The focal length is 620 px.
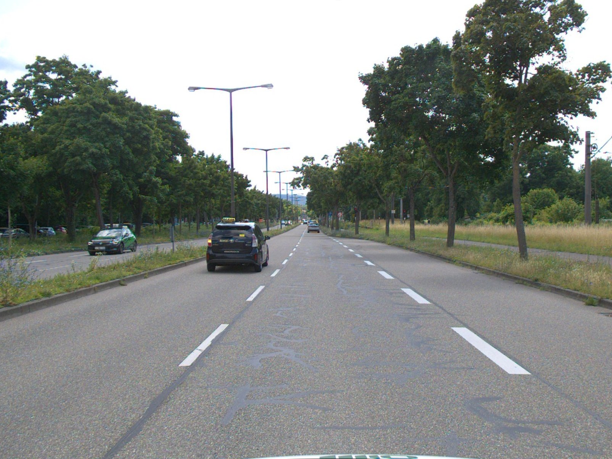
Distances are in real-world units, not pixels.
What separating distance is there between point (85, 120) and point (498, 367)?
43266 mm

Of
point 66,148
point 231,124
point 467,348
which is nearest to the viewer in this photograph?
point 467,348

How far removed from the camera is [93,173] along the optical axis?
4772 cm

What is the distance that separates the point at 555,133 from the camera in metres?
21.0

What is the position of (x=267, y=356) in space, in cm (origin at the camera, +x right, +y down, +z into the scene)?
(-45, 143, 734)

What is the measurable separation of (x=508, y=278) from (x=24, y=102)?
4285cm

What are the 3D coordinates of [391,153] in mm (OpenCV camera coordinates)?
(6044, -5148, 43593)

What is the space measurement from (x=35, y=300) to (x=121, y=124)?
119 ft

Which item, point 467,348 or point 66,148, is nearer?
point 467,348

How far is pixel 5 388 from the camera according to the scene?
587 cm

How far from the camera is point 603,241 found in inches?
1204

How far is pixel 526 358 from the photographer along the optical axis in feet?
23.9

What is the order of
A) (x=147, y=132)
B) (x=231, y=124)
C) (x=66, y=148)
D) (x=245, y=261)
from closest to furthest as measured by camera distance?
(x=245, y=261), (x=231, y=124), (x=66, y=148), (x=147, y=132)

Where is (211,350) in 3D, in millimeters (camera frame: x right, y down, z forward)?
(-1159, 1417, 7662)

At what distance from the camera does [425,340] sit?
27.6 ft

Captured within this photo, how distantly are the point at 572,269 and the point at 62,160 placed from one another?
1543 inches

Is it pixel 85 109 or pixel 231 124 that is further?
pixel 85 109

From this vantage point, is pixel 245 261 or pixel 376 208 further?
pixel 376 208

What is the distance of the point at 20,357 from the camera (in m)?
7.23

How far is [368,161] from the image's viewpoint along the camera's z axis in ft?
180

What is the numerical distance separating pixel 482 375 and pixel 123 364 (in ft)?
12.8

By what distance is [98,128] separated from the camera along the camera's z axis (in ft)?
162

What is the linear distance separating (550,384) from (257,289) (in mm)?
9376
